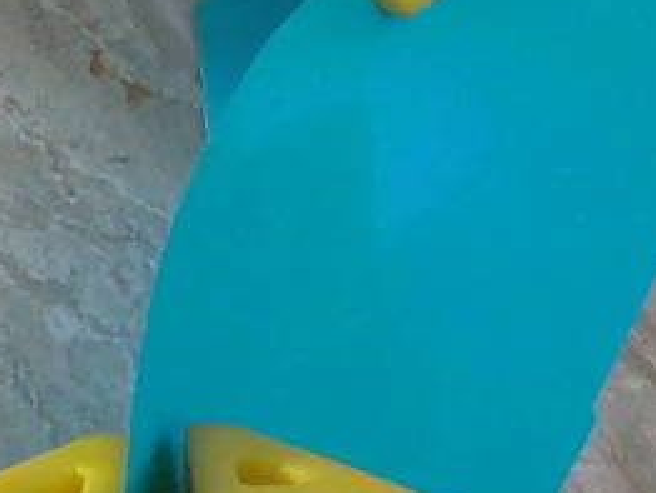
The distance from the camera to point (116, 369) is 140 mm.
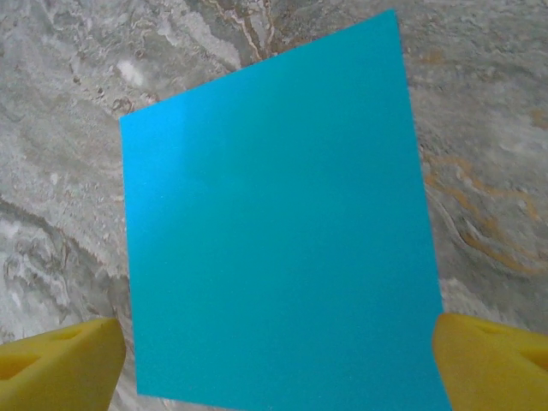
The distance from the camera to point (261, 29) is 187 mm.
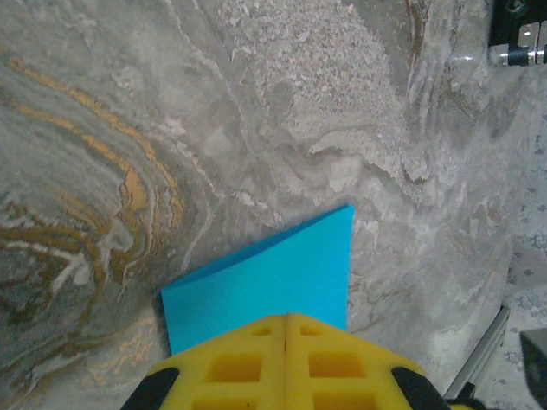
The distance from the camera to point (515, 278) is 593 mm.
